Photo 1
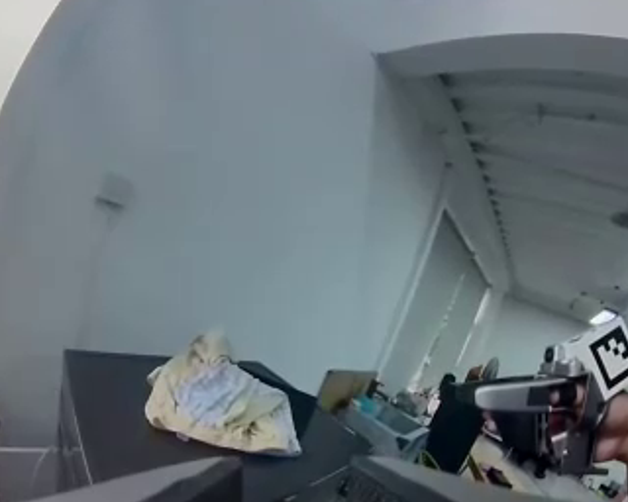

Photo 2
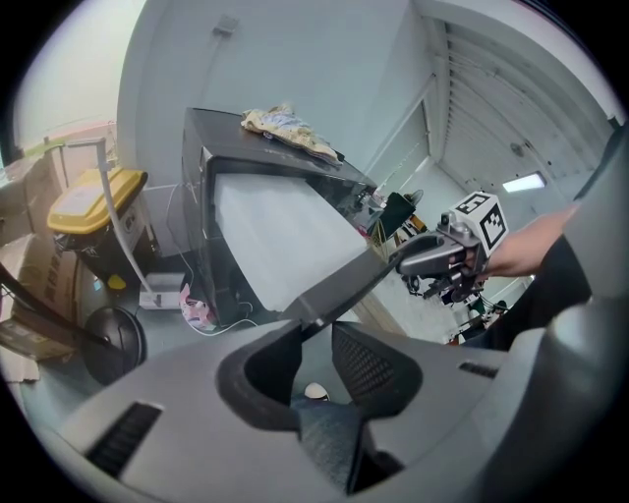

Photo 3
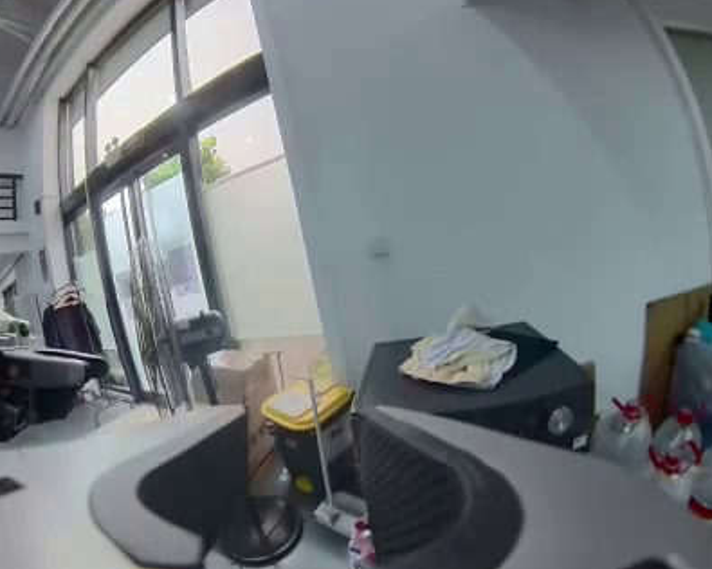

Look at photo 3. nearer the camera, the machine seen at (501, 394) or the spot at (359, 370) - the machine seen at (501, 394)
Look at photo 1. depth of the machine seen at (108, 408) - 0.38 m
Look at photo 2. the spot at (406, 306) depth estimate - 2.12 m
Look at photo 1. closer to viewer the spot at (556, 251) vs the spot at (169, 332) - the spot at (169, 332)
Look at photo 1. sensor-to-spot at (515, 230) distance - 3.25 m
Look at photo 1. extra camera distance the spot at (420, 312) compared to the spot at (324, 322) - 1.44 m
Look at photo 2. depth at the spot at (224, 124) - 0.25 m
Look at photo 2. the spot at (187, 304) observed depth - 0.51 m
